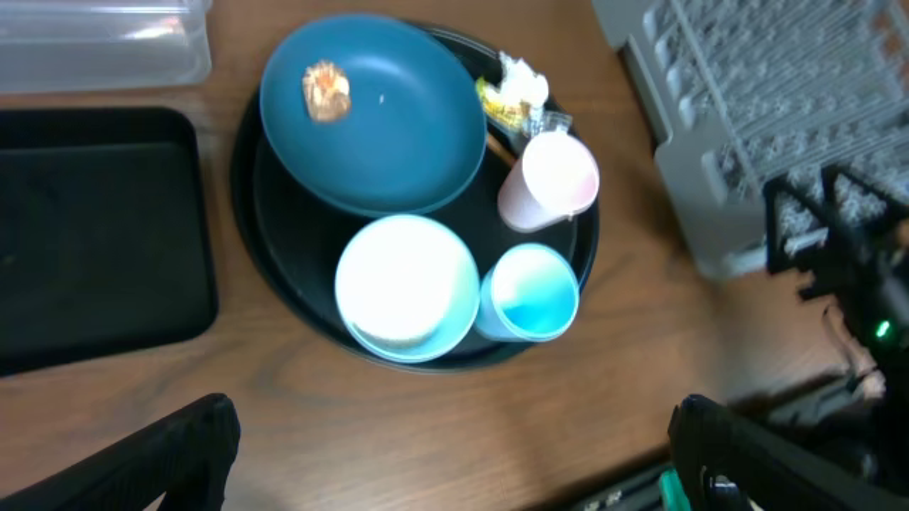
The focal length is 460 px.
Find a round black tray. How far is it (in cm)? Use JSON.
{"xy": [298, 232], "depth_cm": 40.2}
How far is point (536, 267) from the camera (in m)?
0.39
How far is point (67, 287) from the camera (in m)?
0.34
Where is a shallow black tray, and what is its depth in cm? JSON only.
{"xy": [105, 257], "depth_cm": 34.9}
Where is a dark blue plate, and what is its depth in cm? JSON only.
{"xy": [387, 162], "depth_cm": 44.6}
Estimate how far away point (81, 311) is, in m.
0.34
